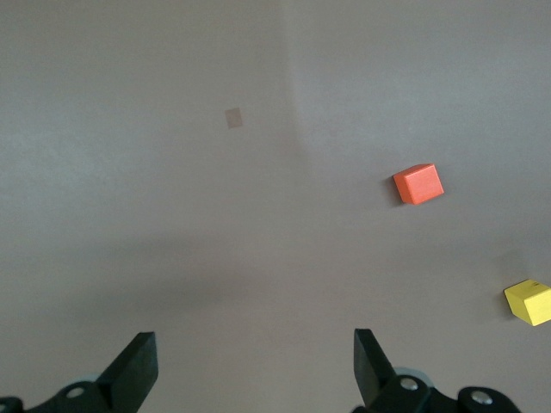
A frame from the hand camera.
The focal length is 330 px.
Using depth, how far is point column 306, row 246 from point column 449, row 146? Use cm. 28.6
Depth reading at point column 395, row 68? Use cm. 52.7
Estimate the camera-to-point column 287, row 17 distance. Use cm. 51.5
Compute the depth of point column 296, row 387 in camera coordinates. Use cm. 58.2
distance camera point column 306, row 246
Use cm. 55.6
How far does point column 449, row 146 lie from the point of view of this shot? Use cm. 54.3
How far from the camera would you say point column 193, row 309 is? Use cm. 56.3
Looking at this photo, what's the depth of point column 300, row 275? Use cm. 56.1
